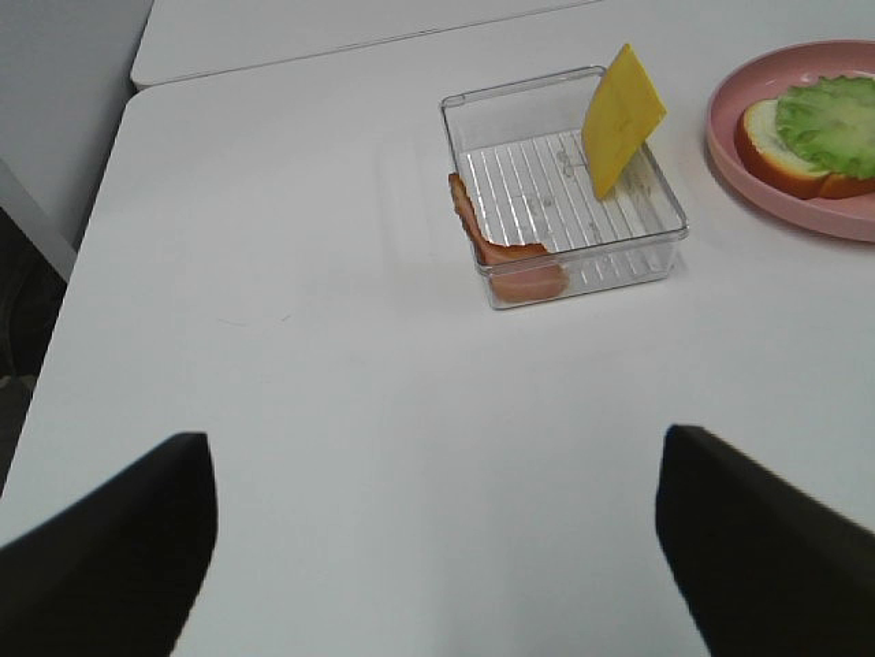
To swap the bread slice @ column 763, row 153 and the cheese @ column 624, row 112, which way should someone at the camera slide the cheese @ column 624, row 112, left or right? right
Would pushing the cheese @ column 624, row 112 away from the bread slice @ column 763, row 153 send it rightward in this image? no
